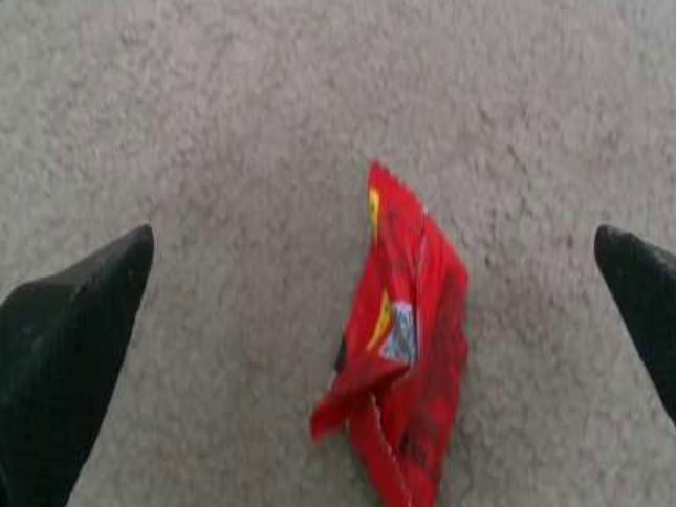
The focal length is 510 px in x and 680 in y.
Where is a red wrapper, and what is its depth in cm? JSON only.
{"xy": [401, 358], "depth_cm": 15.2}
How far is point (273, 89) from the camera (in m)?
0.20
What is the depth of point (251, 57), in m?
0.21
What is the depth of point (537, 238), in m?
0.19
